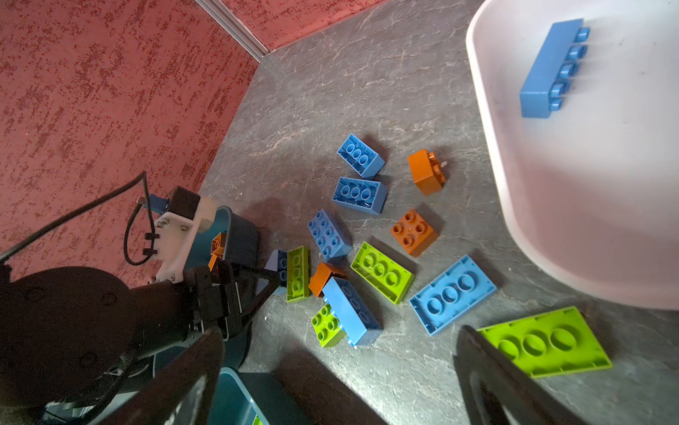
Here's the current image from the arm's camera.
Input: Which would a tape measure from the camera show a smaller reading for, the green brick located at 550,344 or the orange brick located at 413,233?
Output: the green brick
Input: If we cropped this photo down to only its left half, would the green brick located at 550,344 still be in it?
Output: no
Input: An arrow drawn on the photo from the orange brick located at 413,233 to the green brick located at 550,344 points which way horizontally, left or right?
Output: right
